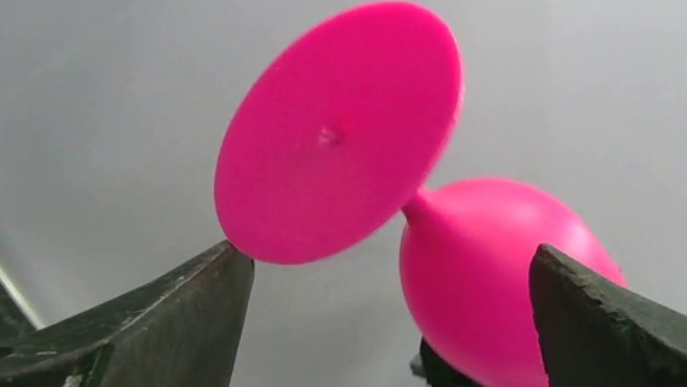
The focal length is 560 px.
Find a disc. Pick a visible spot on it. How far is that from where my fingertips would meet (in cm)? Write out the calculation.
Where the fingertips would meet: at (386, 257), depth ≈ 14.9 cm
Disc: at (342, 129), depth ≈ 12.8 cm
Forward = object depth - fingertip depth = 12.8 - 14.9 = -2.1 cm
Right of the fingertips ≈ -1.0 cm
Down from the fingertips ≈ -3.2 cm
Distance = √(forward² + right² + down²) = √((-2.1)² + (-1.0)² + (-3.2)²) = 4.0 cm
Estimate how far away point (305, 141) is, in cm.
13.3
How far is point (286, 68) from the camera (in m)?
0.15
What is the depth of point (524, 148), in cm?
60.5
